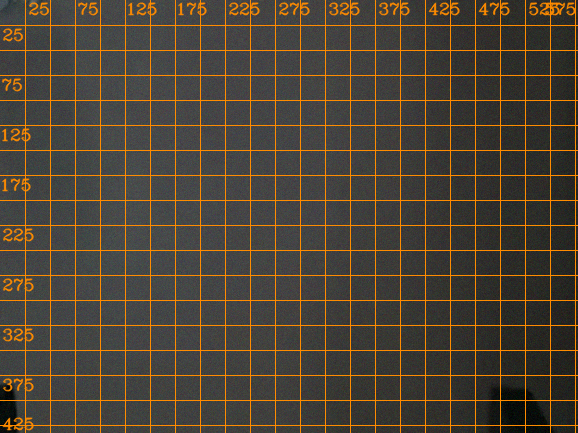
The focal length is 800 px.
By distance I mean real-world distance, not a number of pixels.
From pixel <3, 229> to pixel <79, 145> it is 8.9 centimeters.
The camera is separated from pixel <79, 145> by 58.1 centimeters.
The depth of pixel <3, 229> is 60.2 centimeters.
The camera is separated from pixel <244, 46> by 55.7 centimeters.
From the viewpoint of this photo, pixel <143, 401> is 63.9 centimeters away.
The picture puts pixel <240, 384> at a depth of 63.3 centimeters.
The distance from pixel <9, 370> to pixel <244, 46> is 31.2 centimeters.
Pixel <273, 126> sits 57.3 centimeters from the camera.
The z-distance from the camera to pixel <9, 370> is 63.5 centimeters.
